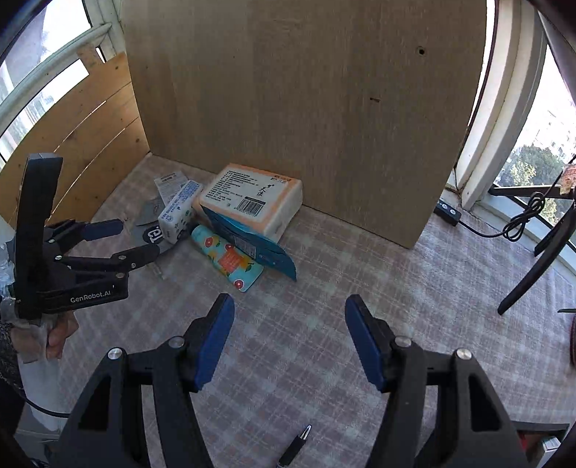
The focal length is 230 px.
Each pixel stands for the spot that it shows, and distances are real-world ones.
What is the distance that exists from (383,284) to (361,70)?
210mm

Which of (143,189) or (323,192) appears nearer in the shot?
(323,192)

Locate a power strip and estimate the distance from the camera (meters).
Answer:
[448, 211], 0.241 meters

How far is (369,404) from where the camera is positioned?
0.518ft

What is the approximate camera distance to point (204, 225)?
11.04 inches

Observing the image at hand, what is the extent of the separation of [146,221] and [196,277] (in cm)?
13.3

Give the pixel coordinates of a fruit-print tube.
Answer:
[228,260]

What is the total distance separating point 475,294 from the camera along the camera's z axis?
0.191 metres

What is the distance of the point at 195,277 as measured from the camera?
0.255m

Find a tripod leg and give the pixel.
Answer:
(547, 257)

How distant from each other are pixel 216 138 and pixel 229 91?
8.3cm

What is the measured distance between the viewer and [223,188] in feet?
0.855

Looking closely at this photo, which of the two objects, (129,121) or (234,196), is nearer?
(234,196)

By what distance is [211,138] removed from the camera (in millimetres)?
295

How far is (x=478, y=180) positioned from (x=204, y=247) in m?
0.363

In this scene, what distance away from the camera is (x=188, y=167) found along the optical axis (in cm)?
37.3

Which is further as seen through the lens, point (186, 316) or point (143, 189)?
point (143, 189)

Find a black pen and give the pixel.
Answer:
(294,447)

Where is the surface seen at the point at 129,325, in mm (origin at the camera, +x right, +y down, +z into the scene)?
(-214, 122, 228)

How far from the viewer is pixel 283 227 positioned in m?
0.260

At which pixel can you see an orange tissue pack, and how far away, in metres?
[252,196], 0.247 metres

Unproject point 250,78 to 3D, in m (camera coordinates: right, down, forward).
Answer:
(-0.041, -0.168, 0.198)
